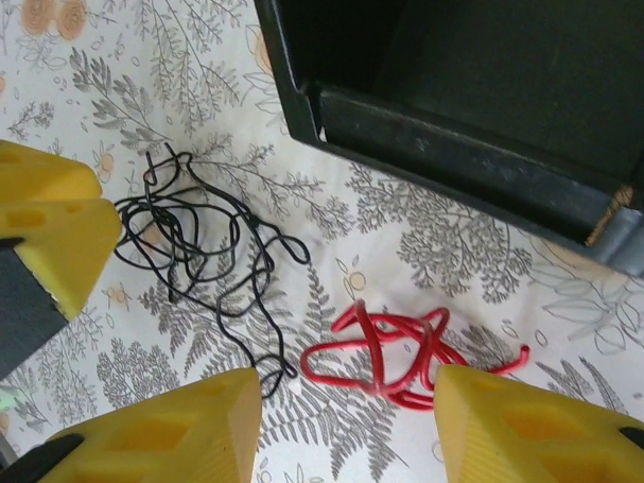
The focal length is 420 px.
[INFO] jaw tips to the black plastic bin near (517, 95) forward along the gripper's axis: 3.3 inches
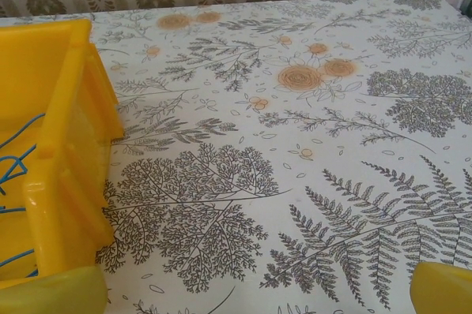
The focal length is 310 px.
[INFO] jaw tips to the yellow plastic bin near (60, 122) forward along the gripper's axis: 2.4 inches
